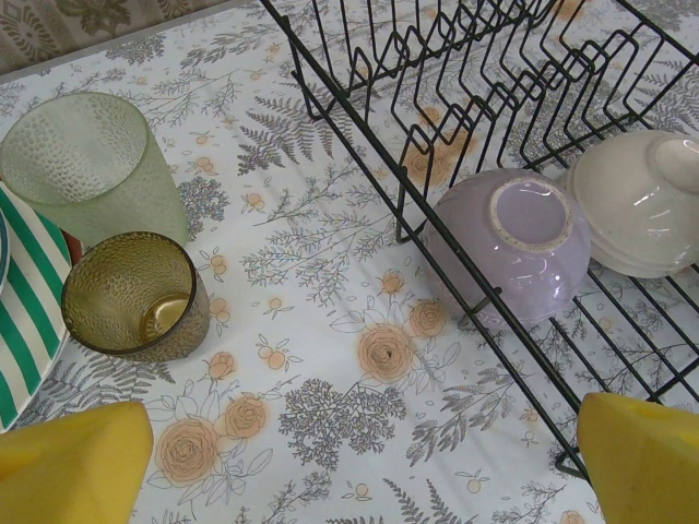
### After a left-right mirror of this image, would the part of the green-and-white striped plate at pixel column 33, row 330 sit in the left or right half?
right

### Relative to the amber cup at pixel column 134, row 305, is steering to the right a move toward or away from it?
away from

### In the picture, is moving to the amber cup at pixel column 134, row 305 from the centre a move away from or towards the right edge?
away from

